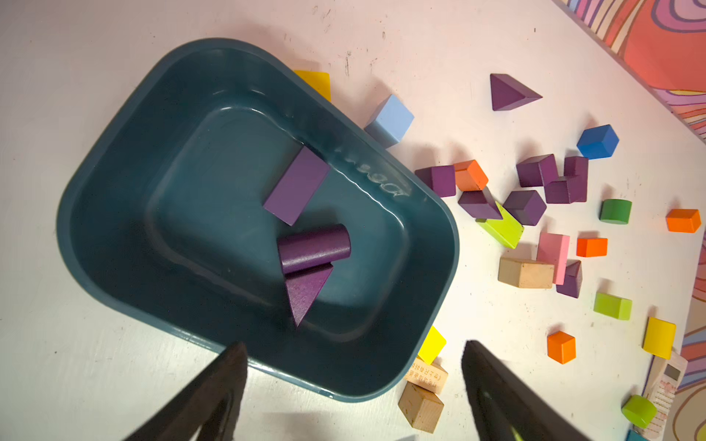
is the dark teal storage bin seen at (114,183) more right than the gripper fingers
no
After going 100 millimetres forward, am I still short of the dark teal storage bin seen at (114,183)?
no
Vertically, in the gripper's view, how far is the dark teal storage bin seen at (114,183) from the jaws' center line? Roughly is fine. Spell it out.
up by thirty-eight millimetres
